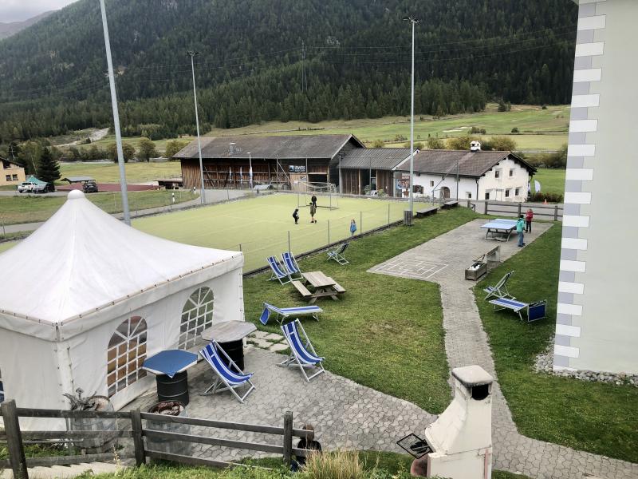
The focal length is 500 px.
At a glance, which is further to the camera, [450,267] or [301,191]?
[301,191]

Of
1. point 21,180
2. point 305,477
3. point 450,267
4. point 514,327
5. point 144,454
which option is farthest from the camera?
point 21,180

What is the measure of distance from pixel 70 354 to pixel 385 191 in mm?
38640

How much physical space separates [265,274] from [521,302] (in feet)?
28.0

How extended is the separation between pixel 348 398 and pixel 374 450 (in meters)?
1.58

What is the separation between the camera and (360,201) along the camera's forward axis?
36.7m

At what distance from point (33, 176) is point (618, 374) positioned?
202 feet

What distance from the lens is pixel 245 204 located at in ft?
120

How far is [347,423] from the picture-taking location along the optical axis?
25.2 ft

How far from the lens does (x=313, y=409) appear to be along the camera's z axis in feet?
26.6

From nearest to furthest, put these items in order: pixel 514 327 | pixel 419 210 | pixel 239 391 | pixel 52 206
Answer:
1. pixel 239 391
2. pixel 514 327
3. pixel 419 210
4. pixel 52 206

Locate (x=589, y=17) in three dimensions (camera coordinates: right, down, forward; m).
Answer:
(4.62, -3.79, 8.46)

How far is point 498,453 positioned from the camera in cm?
693

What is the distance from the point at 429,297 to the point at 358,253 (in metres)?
5.98

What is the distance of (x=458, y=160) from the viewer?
3928cm

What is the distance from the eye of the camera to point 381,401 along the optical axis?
329 inches

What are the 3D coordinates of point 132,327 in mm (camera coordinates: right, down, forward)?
(-3310, 1566, 8812)

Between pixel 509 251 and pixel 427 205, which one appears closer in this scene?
pixel 509 251

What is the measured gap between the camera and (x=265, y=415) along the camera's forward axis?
7.95 metres

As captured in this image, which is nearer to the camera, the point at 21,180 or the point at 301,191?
the point at 301,191

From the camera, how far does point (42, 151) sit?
218 ft

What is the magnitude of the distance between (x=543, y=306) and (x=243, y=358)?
7313mm

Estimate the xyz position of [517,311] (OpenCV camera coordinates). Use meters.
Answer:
(5.00, 1.82, 12.47)
